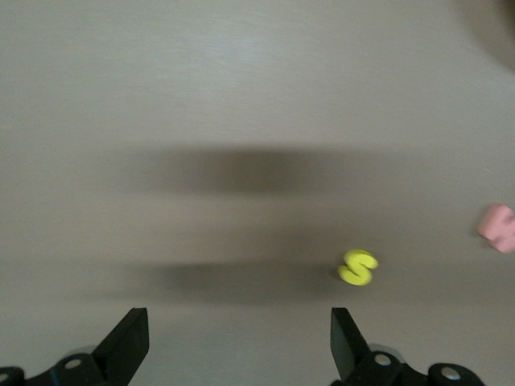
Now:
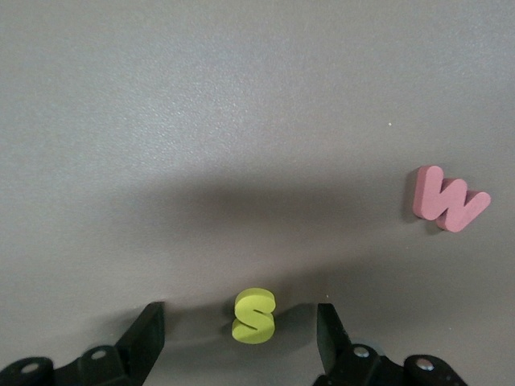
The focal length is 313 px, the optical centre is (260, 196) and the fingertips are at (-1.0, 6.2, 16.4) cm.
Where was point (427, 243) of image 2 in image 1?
[478, 253]
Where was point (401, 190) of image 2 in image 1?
[475, 215]
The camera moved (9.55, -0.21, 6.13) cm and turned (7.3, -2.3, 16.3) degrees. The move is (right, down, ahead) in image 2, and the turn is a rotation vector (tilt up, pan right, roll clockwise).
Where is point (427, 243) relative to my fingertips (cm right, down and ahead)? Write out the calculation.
Match in image 1: (478, 253)
Lens distortion: small
Without the rotation = (478, 253) rotated by (-7.3, 2.3, -16.3) degrees = (515, 228)
Shift in x = 515 - 427 = 88 px
Pixels from centre = 515 - 260 = 255 px
Depth = (focal length * move right - pixels from centre * move ahead) / shift = (313 * 9.55 - 255 * 6.13) / 88 = (2989.15 - 1563.15) / 88 = 1426 / 88 = 16.2 cm
Right of the camera ≈ 8.8 cm
Down from the camera ≈ 2.4 cm
From the fingertips = (right, down, depth) - fingertips = (8.8, 2.4, 16.2) - (-1.0, 6.2, 16.4) = (9.8, -3.8, -0.2) cm
Between the fingers? no
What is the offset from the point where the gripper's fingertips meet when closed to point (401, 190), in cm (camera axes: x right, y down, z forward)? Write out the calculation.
Match in image 1: (475, 215)
Lens distortion: small
Without the rotation = (475, 215) rotated by (-7.3, 2.3, -16.3) degrees = (497, 191)
Shift in x = 497 - 401 = 96 px
Pixels from centre = 497 - 260 = 237 px
Depth = (focal length * move right - pixels from centre * move ahead) / shift = (313 * 9.55 - 237 * 6.13) / 96 = (2989.15 - 1452.81) / 96 = 1536.34 / 96 = 16.0 cm
Right of the camera = (x - centre x) * depth / focal length = (401 - 260) * 16.0 / 313 = 7.2 cm
Down from the camera = (y - centre y) * depth / focal length = (190 - 196) * 16.0 / 313 = -0.3 cm
From the fingertips = (right, down, depth) - fingertips = (7.2, -0.3, 16.0) - (-1.0, 6.2, 16.4) = (8.2, -6.5, -0.4) cm
Between the fingers? no
